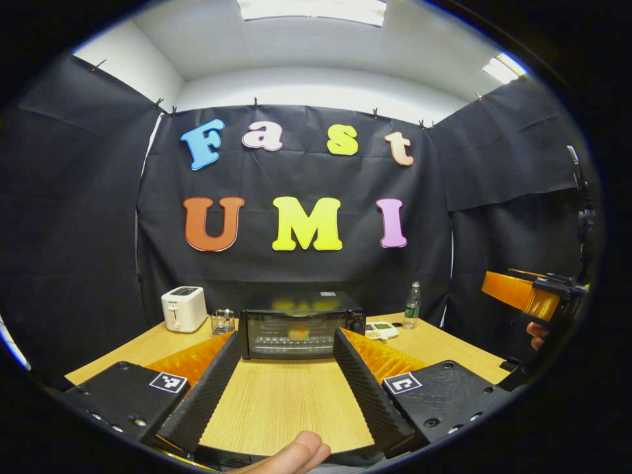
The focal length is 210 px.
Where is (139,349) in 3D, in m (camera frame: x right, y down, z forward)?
(-0.489, 0.367, 0.347)

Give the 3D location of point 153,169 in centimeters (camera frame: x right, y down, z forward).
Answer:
(-81.2, -40.8, 78.4)

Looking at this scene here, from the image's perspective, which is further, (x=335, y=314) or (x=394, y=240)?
(x=394, y=240)

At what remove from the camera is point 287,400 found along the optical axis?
0.299m

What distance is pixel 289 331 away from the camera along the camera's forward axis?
0.461m

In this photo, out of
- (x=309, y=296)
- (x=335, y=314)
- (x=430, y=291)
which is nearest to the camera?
(x=335, y=314)

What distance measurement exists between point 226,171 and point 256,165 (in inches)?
6.01

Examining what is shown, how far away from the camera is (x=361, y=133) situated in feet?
3.502

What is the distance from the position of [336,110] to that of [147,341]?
60.61 inches

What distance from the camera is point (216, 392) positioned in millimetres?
69

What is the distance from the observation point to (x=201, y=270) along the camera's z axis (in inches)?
32.59

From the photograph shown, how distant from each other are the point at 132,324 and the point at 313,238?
1.015 meters

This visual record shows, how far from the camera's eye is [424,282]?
0.976m

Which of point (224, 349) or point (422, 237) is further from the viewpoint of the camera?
point (422, 237)

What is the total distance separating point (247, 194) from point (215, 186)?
0.167 metres

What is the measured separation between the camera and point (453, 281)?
0.950 meters

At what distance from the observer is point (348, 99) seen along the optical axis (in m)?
1.101

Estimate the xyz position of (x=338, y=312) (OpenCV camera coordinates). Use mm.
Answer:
(58, 202, 469)

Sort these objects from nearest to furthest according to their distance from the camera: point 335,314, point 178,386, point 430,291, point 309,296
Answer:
point 178,386 < point 335,314 < point 309,296 < point 430,291

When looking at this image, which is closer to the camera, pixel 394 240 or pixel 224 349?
pixel 224 349

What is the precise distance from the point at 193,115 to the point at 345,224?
1135 millimetres

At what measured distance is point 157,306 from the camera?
0.757 metres

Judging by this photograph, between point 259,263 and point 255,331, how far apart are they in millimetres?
467
